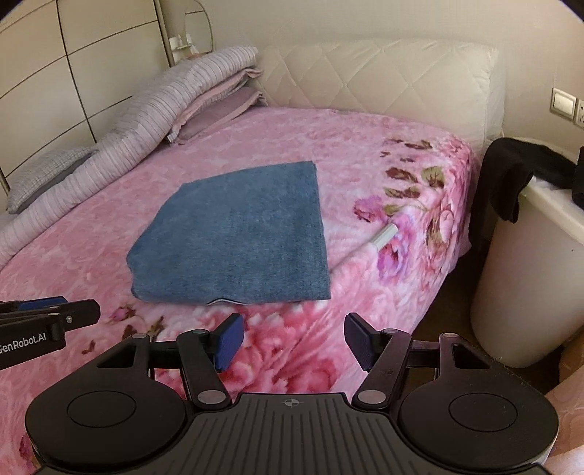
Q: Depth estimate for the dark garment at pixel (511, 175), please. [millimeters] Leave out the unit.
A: 387
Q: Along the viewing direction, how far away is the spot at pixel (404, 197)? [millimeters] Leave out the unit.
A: 393
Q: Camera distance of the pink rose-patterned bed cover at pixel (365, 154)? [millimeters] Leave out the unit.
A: 528
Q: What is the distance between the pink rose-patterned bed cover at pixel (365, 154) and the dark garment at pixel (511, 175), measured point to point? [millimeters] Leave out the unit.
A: 311
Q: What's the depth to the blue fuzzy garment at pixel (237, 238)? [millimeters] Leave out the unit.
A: 326
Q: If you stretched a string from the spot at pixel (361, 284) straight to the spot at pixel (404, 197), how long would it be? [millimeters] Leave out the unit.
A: 163
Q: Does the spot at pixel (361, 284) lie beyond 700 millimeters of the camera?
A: Nope.
